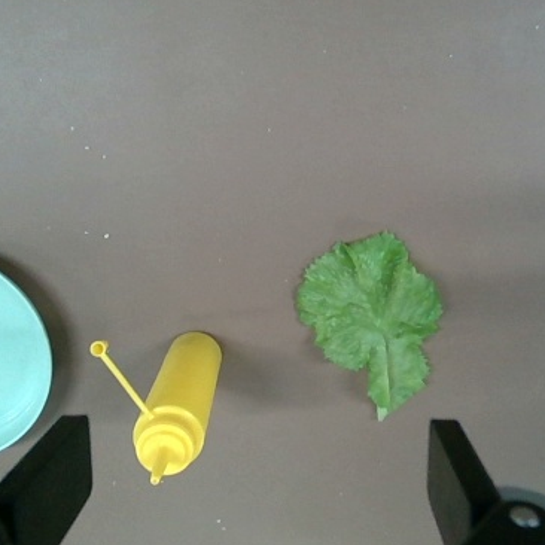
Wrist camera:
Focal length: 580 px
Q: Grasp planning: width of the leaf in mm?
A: 114 millimetres
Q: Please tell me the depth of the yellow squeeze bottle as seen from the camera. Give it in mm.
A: 383 millimetres
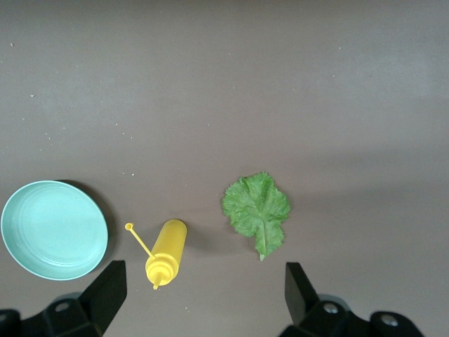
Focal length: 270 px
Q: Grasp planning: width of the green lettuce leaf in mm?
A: 112 millimetres
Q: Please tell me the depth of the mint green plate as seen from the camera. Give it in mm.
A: 522 millimetres
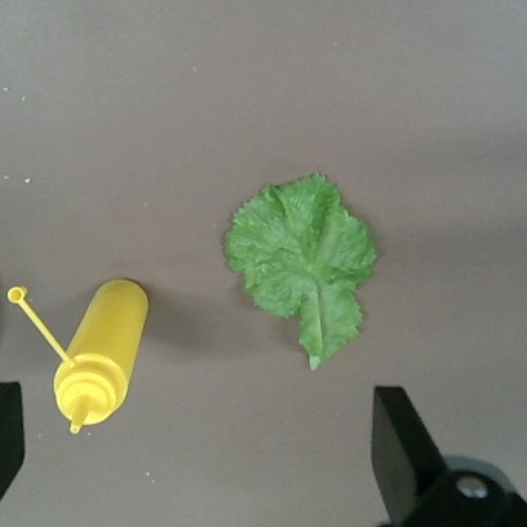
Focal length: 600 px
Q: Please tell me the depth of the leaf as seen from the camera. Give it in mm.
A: 500 millimetres
